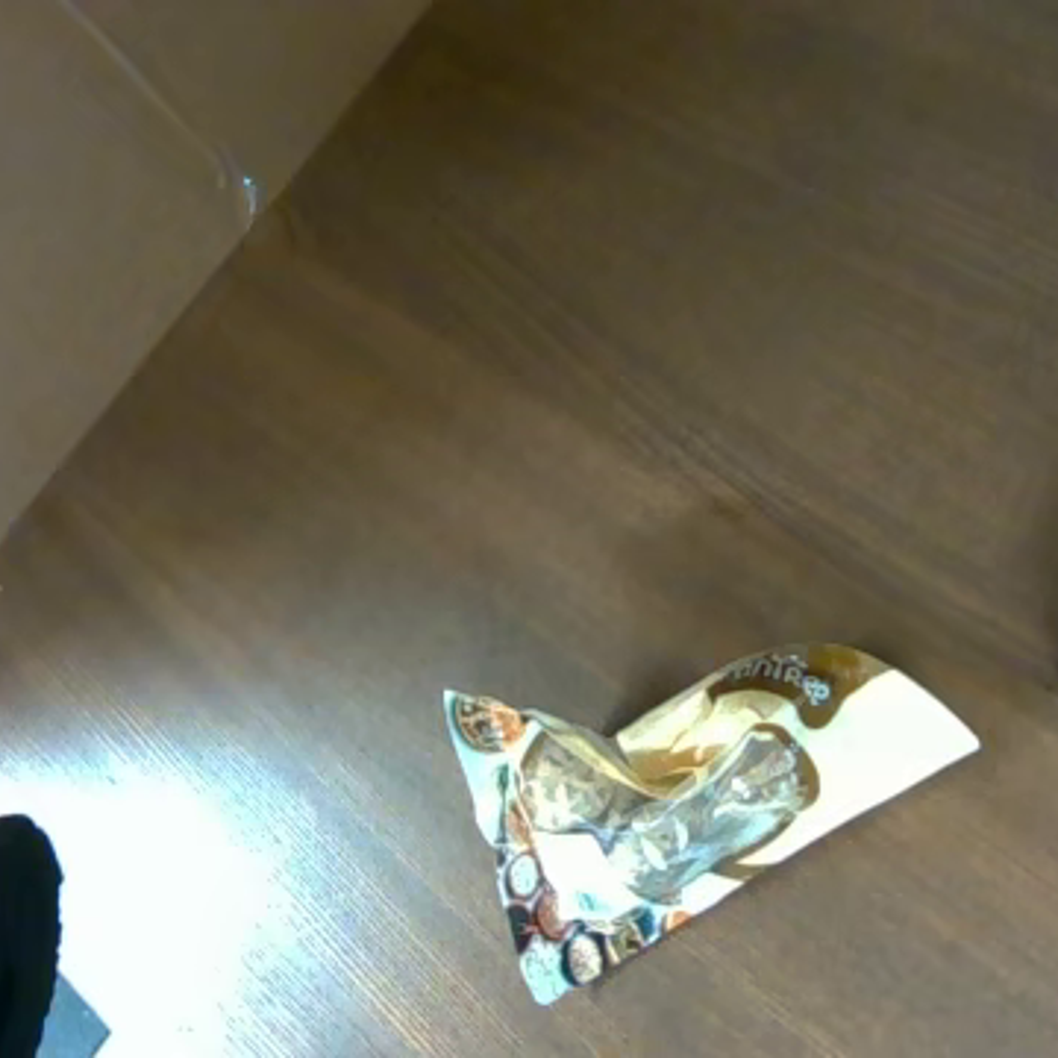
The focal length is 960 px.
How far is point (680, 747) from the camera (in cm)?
39.7
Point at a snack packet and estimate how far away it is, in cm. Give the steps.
Location: (636, 821)
Endpoints: (496, 848), (950, 714)
Apparent size = √((950 - 496)² + (848 - 714)²) = 473 px
True size ≈ 19.8 cm
Distance = focal length · true size / apparent size = 960 · 19.8 / 473 = 40.2 cm
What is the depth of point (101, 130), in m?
0.481
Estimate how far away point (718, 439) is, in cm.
48.1
